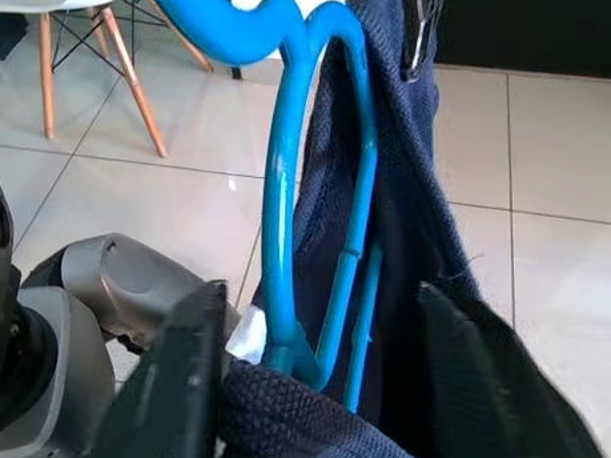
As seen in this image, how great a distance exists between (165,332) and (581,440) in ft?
0.193

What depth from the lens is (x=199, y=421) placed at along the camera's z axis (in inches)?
2.72

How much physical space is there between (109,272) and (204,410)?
39.9 cm

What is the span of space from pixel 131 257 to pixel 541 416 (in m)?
0.436

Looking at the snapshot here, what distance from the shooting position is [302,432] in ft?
0.298

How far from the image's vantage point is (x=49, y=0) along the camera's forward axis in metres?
1.014

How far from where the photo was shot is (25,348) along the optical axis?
0.300 m

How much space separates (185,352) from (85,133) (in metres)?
1.395

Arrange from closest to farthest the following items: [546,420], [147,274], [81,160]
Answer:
[546,420]
[147,274]
[81,160]

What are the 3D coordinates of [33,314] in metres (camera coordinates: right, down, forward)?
(-0.171, 0.054, 0.330)

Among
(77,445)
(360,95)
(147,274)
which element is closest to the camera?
(360,95)

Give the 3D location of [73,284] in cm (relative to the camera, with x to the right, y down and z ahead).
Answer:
(-19.1, 4.6, 43.5)

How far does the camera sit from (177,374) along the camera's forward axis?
74 millimetres

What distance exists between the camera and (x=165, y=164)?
127.0 centimetres

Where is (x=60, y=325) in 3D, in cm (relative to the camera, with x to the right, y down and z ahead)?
(-15.7, 6.2, 33.7)

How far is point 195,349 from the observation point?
0.253ft

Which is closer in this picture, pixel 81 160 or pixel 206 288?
pixel 206 288

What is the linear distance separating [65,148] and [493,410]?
1.404m

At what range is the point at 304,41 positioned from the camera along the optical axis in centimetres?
9.5

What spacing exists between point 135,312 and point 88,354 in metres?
0.102

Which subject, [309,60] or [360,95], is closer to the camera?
[309,60]

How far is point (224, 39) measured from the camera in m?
0.074
